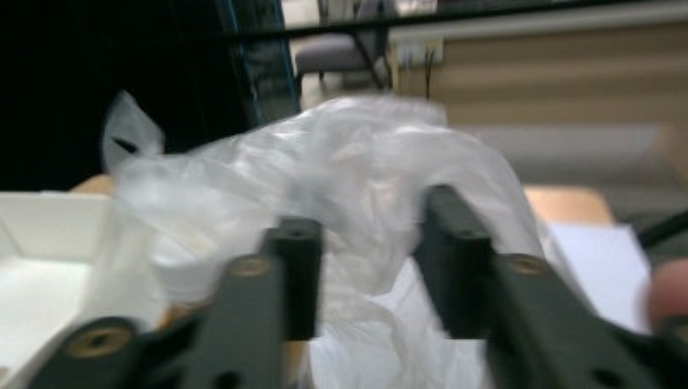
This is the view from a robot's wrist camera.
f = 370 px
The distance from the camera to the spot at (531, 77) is 52.3 inches.
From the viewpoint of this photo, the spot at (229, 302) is 2.4 inches away.
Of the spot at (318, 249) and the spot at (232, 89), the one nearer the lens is the spot at (318, 249).
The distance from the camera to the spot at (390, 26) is 41.2 inches.
